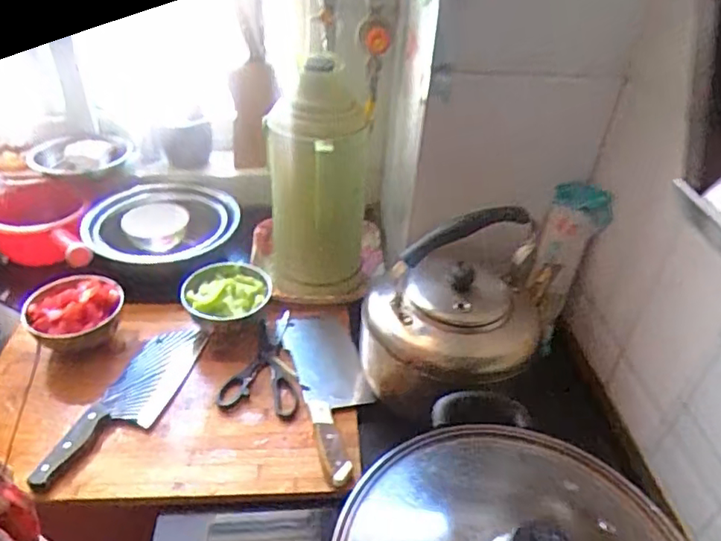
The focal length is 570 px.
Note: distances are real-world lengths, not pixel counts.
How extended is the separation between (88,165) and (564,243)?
2.918 feet

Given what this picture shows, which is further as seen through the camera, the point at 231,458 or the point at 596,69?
the point at 596,69

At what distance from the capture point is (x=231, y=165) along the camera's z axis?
1198 millimetres

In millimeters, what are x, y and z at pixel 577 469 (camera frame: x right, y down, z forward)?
(196, 179, 513)

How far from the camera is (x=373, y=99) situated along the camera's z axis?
1.11 m

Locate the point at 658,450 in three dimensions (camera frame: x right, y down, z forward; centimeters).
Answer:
(37.0, 22.3, 70.5)

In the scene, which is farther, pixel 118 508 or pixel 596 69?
pixel 596 69

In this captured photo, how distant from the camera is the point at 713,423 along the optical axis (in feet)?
2.06

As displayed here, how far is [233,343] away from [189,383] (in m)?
0.08

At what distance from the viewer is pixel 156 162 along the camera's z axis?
114.6 centimetres

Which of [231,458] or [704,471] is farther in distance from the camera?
[231,458]

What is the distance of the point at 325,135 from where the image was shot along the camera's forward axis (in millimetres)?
847

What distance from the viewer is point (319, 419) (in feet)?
2.52

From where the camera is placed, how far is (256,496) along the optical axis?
0.69 m

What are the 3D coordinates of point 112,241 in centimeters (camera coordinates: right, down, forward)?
(-43.6, -5.1, 100.0)

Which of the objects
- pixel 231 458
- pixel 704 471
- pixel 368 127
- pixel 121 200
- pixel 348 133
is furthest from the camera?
pixel 121 200

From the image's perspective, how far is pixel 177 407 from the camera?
79.2 centimetres

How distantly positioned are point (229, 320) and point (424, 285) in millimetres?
299

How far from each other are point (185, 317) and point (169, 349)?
0.06 metres

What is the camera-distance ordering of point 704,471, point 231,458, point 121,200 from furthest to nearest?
point 121,200, point 231,458, point 704,471

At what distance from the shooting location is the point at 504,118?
97.8 centimetres

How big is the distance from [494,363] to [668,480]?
24.7 centimetres

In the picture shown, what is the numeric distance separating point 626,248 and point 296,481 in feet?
1.75
